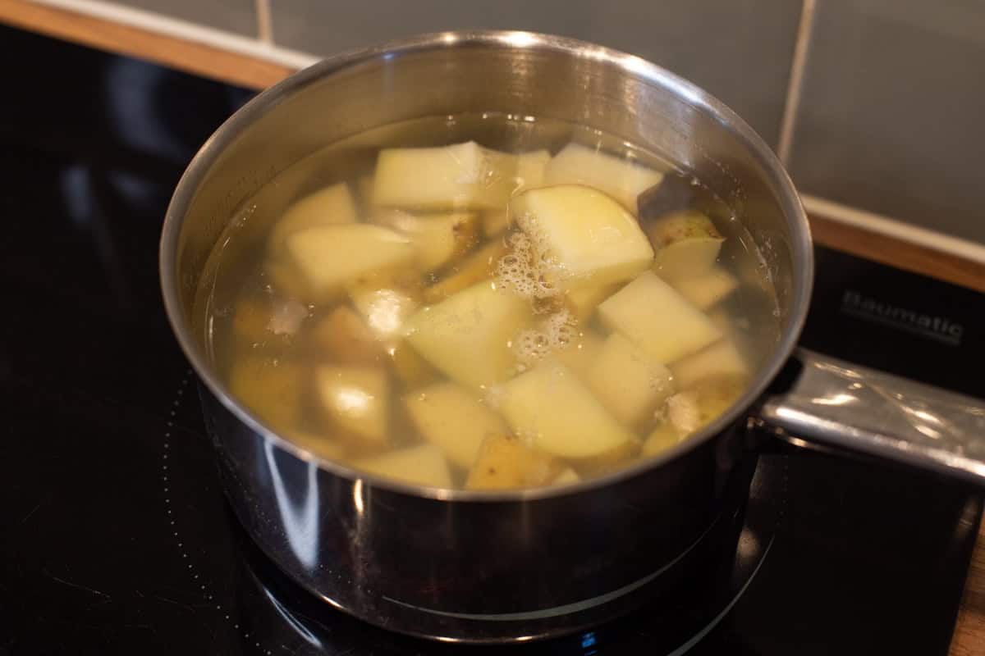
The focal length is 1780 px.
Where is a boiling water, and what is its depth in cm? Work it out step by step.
Location: (410, 389)
Opposite edges: (194, 311), (777, 339)
Apparent size = sqrt((777 - 194)^2 + (339 - 311)^2) = 584 px
True size ≈ 16.9 cm
Depth = focal length * true size / apparent size = 1780 * 16.9 / 584 = 51.5 cm
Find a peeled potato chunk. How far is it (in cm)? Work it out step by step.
Location: (444, 177)
Opposite edges: (373, 179), (515, 175)
Apparent size = sqrt((515 - 373)^2 + (179 - 175)^2) = 142 px
True size ≈ 4.5 cm
Depth = focal length * true size / apparent size = 1780 * 4.5 / 142 = 56.4 cm
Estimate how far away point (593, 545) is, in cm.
45.0
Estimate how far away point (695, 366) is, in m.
0.512
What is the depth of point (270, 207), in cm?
55.4
